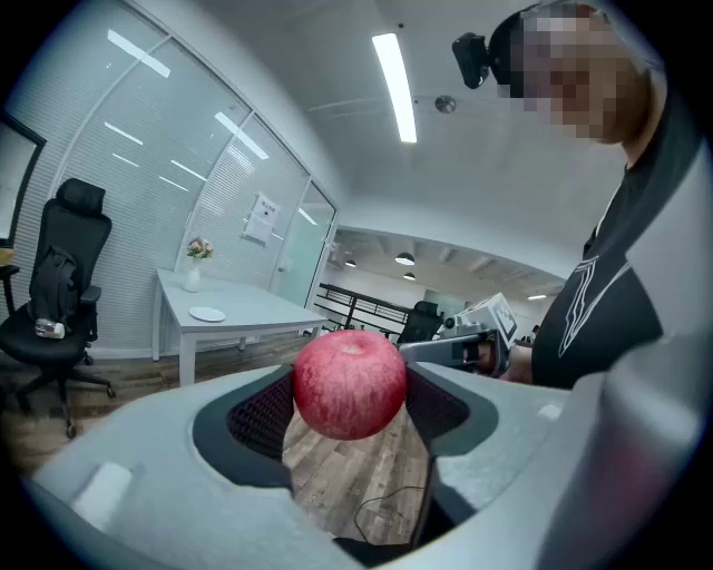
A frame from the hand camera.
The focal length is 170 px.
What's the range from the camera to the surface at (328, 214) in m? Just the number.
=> 2.77
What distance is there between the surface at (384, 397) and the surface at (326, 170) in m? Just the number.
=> 2.92
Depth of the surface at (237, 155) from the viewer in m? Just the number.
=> 1.14
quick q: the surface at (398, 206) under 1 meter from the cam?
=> No
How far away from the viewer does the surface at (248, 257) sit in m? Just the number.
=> 1.62
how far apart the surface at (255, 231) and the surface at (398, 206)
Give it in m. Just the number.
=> 2.21
